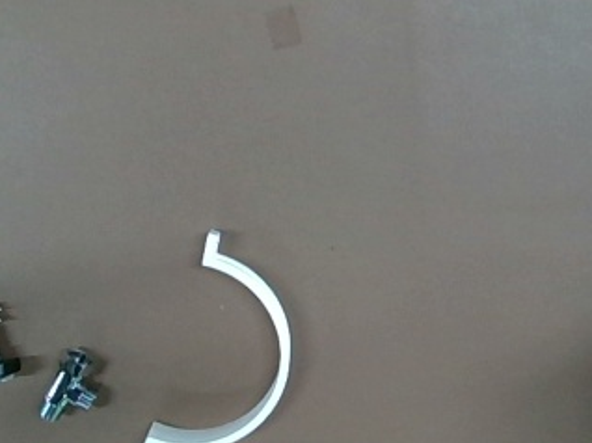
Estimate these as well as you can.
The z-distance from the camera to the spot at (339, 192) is 22.3 inches.
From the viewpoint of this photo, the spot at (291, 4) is 21.5 inches away.
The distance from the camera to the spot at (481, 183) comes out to 22.3 inches.
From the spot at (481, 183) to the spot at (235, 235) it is 7.8 inches.
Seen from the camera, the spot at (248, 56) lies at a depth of 21.8 inches.
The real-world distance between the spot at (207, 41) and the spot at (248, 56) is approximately 1.3 inches.
